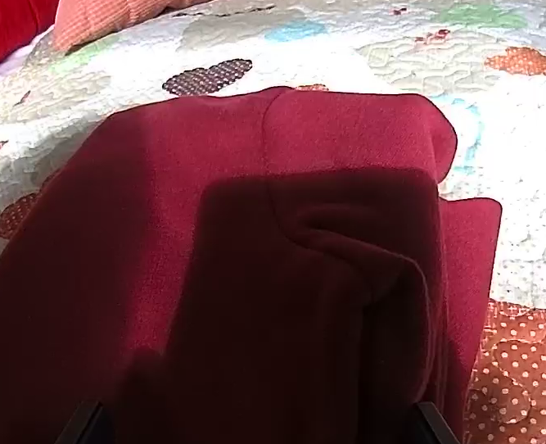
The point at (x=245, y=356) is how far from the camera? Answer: 12.3 centimetres
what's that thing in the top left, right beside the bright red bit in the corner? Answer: it looks like a salmon-pink cushion or piece of textured fabric.
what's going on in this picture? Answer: a folded piece of dark red fabric is lying on a pale quilt with colorful patches, with part of the fabric in shadow and some red and pinkish fabric items behind it.
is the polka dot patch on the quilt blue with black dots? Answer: no, the polka dot patch is a rusty orange-brown with light dots.
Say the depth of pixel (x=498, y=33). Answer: 39.7 centimetres
